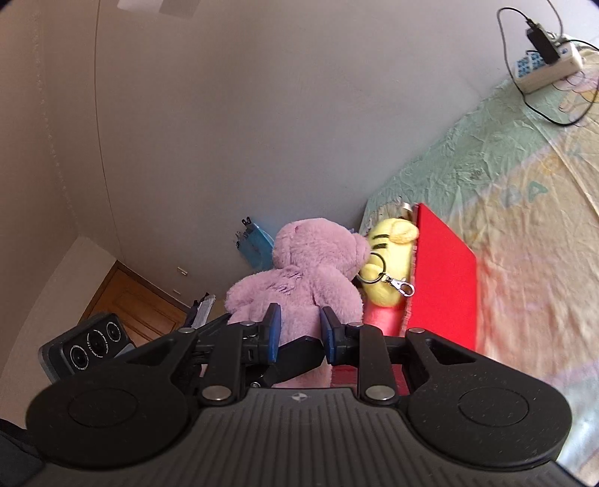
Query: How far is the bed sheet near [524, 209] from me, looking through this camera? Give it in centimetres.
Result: About 28.4 centimetres.
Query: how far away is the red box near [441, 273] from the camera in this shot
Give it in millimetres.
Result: About 273 millimetres.
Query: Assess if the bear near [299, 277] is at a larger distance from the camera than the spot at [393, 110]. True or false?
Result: False.
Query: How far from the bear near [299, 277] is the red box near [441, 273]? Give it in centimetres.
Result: About 18.5 centimetres.
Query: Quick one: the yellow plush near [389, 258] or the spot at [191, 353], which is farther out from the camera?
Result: The yellow plush near [389, 258].
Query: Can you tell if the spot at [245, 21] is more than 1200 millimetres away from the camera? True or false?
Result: False.
